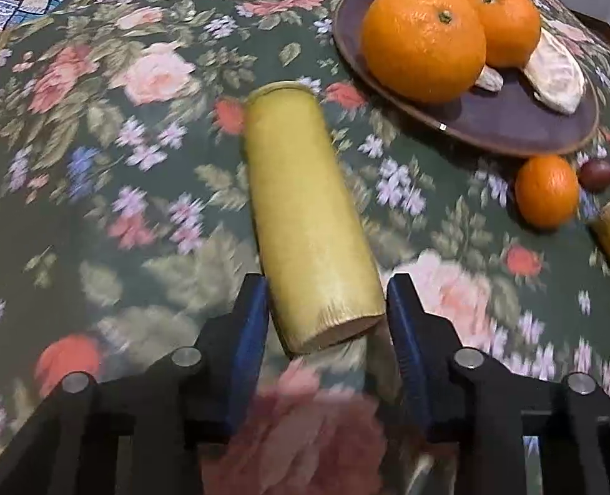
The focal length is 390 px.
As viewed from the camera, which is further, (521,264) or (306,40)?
(306,40)

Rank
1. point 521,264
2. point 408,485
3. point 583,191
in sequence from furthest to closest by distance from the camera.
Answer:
1. point 583,191
2. point 521,264
3. point 408,485

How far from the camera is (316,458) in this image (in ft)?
0.37

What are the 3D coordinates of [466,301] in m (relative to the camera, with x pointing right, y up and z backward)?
(0.066, -0.024, -0.149)

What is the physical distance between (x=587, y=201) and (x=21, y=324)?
0.936ft

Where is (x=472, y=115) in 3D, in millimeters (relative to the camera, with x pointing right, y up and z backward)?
(98, 75, -200)

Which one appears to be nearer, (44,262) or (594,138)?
(44,262)

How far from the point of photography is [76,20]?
0.21 metres

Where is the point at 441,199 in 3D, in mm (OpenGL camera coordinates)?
(65, 22, -175)

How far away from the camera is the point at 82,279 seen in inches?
4.76

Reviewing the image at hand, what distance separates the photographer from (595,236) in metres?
0.17

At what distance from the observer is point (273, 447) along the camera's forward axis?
0.371ft

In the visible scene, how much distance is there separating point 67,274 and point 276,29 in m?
0.18

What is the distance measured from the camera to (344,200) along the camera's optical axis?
13.9 centimetres

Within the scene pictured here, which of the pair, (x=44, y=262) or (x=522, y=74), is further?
(x=522, y=74)

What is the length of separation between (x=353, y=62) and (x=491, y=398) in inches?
7.12

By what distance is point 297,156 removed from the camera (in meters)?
0.14

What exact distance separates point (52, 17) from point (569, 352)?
40.0 centimetres

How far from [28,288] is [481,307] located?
18.2 centimetres

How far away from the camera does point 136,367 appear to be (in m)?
0.11

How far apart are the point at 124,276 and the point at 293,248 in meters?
0.06

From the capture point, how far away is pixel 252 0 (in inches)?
9.37

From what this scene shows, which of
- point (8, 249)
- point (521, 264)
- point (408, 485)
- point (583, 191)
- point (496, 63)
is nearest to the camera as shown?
point (408, 485)
